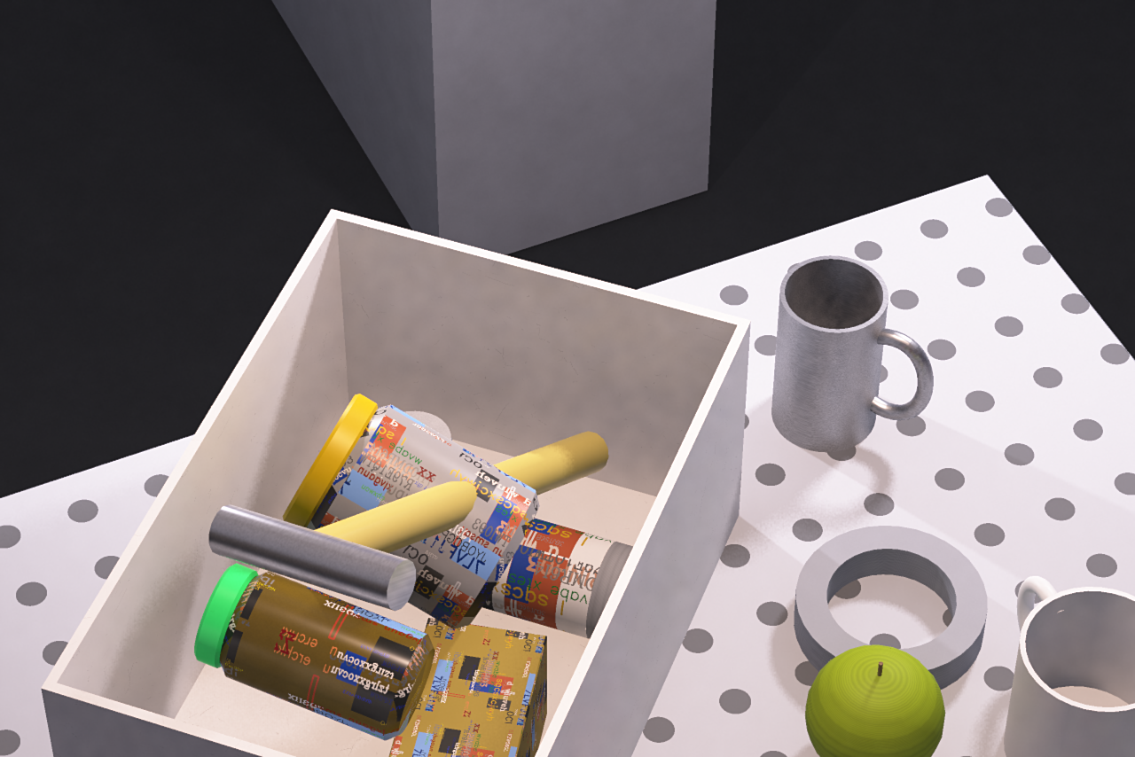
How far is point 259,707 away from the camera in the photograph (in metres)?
1.924

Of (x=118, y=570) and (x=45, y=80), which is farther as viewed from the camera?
(x=45, y=80)

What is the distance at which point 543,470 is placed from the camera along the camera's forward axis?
1887 mm

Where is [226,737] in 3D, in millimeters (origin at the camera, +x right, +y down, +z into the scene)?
(-174, 183, 1702)

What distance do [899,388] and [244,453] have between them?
0.438 meters

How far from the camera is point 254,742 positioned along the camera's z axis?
1907 mm

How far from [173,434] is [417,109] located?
1.300ft

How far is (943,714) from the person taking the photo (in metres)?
1.871

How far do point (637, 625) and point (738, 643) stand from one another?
15.0 centimetres

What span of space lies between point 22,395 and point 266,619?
152.9 cm

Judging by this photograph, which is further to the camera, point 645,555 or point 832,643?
point 832,643

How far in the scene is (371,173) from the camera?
3483 mm

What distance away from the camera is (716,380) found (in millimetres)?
1873

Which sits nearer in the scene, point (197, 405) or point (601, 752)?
point (601, 752)

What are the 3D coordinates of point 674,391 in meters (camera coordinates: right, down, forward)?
(0.063, 0.008, 1.962)

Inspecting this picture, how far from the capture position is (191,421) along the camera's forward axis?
3242 mm

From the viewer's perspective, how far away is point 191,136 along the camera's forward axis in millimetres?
3520

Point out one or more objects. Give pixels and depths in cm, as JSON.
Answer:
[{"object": "jar", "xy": [405, 466], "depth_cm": 181.9}]
